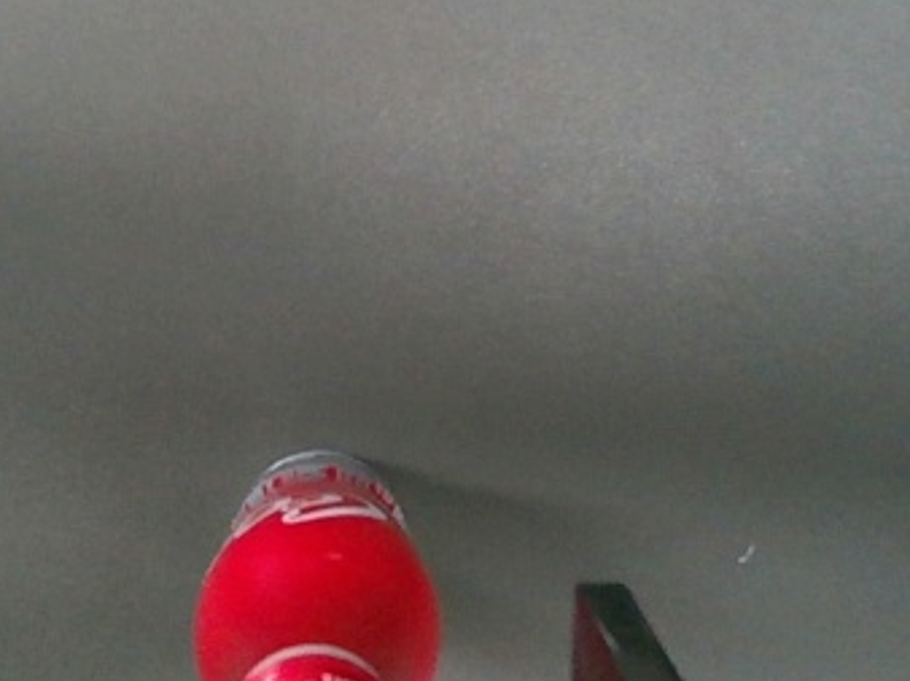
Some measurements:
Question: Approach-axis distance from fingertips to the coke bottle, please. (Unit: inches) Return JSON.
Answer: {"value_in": 1.2}

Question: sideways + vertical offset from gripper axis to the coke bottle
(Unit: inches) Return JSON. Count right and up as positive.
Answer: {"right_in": 0.4, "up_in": -0.8}

